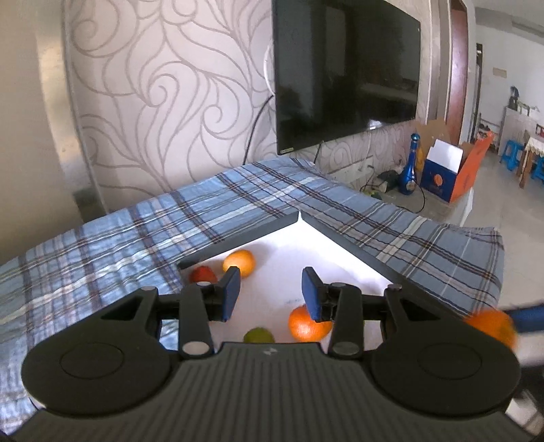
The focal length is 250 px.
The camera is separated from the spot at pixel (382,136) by 112 centimeters.
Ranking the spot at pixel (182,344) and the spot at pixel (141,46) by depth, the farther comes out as the spot at pixel (141,46).
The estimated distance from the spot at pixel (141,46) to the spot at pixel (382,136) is 108 centimeters.
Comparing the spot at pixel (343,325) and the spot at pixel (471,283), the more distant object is the spot at pixel (471,283).
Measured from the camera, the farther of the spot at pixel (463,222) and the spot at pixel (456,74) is the spot at pixel (456,74).
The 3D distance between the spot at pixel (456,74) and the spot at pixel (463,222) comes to 150 centimeters.
